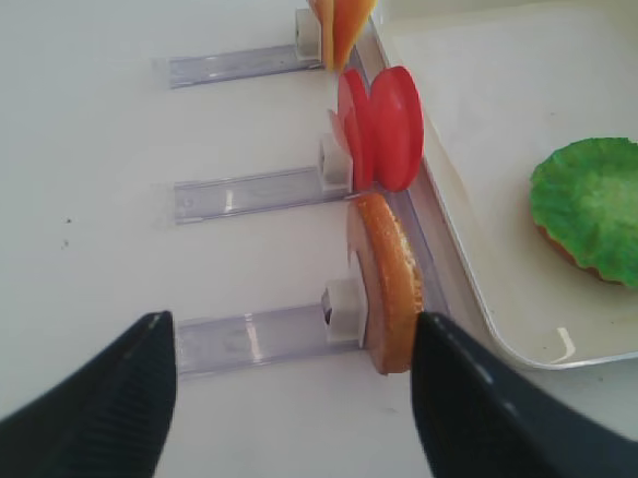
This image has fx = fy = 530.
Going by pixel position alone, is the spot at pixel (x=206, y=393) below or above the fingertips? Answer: Below
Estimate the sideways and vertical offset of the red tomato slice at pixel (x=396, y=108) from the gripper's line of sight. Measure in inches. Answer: 2.6 inches right / 0.3 inches up
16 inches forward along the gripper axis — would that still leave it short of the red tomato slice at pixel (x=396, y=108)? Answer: No
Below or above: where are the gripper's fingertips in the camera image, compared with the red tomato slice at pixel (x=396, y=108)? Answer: Below
